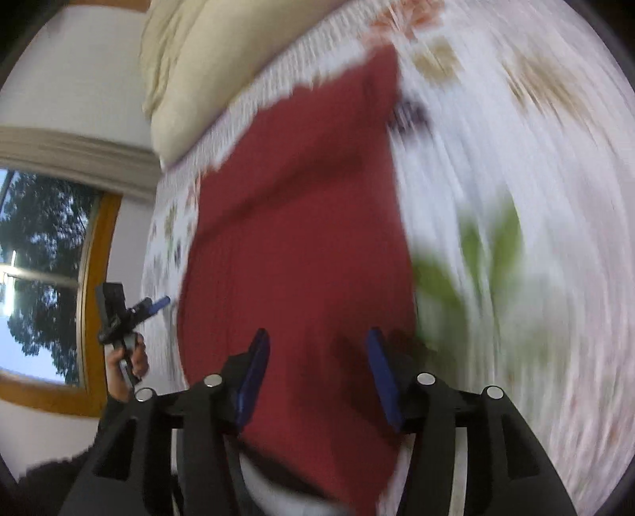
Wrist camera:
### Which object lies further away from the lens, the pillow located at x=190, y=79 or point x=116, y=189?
point x=116, y=189

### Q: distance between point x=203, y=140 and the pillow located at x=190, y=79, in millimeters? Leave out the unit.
225

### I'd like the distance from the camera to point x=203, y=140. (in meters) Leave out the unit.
0.66

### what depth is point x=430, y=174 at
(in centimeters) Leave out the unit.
13

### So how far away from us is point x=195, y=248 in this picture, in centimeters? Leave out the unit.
42

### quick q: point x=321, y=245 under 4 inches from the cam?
No.

